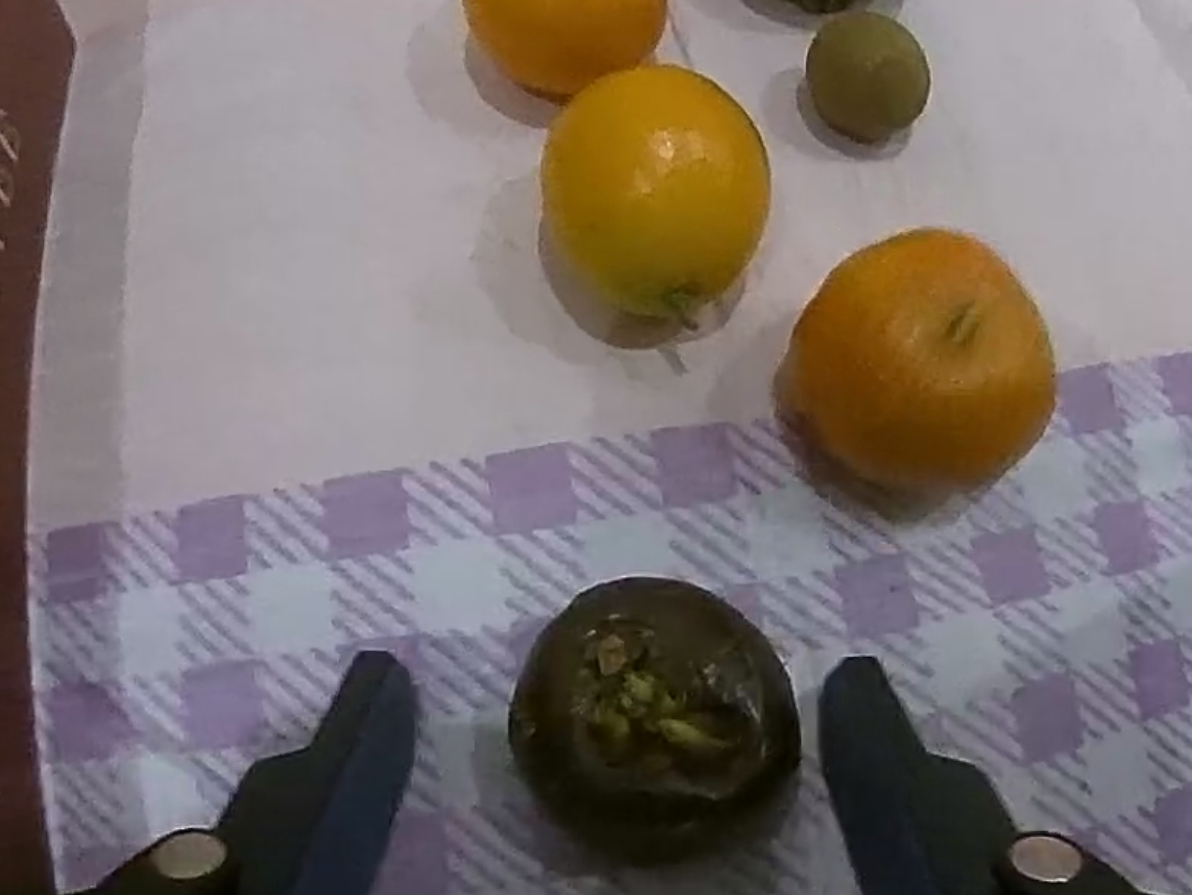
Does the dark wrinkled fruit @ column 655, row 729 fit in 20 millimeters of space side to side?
no
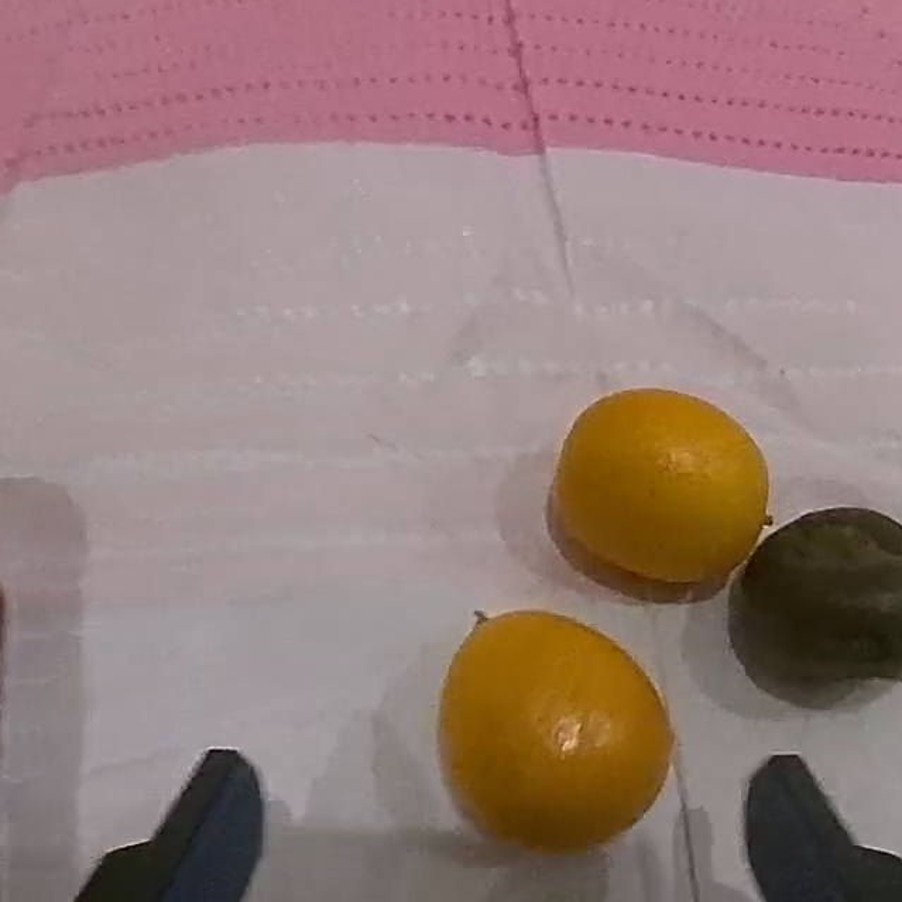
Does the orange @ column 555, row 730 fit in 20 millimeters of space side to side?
no
